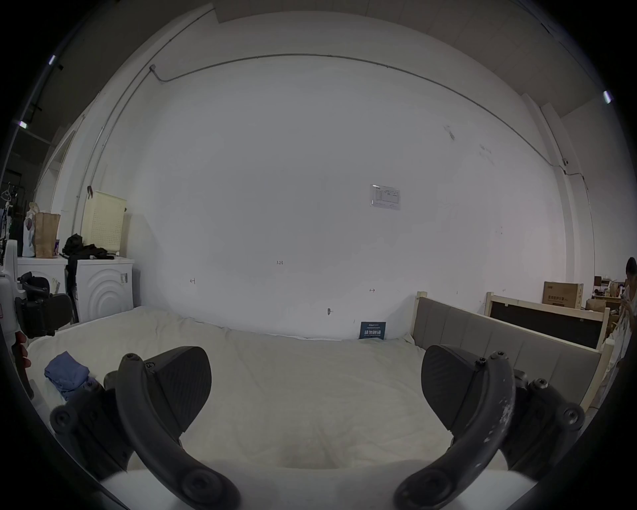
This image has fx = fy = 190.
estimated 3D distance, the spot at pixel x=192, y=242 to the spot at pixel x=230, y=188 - 47 centimeters
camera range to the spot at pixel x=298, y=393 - 56 centimeters
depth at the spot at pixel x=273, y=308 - 116 centimeters
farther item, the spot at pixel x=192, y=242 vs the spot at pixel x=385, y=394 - the spot at pixel x=192, y=242
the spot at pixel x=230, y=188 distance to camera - 118 centimeters
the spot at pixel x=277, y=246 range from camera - 118 centimeters
